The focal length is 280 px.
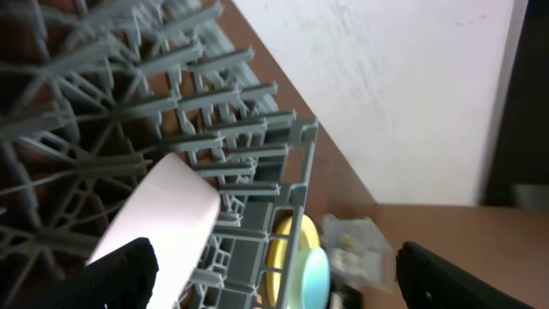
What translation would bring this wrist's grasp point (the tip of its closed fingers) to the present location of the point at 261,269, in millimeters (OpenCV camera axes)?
(-17, 101, 230)

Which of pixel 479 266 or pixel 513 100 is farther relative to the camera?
pixel 479 266

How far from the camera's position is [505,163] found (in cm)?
84.0

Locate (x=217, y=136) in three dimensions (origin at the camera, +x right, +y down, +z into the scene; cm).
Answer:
(-5.0, -1.5, 23.4)

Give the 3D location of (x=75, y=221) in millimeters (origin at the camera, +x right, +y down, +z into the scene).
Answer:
(-150, 49, 205)

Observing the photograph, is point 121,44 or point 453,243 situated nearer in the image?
point 121,44

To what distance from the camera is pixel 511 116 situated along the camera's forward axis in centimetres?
58.8

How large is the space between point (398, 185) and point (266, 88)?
32.88 inches

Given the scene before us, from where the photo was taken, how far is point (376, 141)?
28.98 inches

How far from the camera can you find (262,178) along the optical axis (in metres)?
0.393

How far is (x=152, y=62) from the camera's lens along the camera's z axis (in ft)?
0.804

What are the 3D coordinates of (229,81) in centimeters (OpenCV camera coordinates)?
(-6.3, -9.8, 37.3)

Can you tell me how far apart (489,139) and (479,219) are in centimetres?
52.4

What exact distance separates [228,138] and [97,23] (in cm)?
19.0

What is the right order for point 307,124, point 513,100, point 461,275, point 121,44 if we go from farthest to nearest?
1. point 513,100
2. point 307,124
3. point 121,44
4. point 461,275

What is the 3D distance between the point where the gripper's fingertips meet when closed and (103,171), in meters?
0.163

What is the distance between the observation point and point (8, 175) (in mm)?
177

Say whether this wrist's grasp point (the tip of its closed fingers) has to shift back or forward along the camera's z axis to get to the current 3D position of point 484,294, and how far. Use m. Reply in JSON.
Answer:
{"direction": "back", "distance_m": 0.035}

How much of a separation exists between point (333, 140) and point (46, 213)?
2.176ft

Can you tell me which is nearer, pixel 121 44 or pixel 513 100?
pixel 121 44

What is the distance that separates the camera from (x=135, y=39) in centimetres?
25.8

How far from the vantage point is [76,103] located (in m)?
0.216

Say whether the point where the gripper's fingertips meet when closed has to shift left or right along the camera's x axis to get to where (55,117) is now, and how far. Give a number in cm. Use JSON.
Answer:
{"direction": "left", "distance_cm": 10.8}

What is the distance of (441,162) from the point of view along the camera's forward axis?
78.0 cm

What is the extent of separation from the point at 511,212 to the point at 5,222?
1301 mm

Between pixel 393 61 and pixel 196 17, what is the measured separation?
353 millimetres

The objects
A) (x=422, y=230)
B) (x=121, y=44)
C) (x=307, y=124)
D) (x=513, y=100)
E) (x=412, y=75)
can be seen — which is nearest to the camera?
(x=121, y=44)
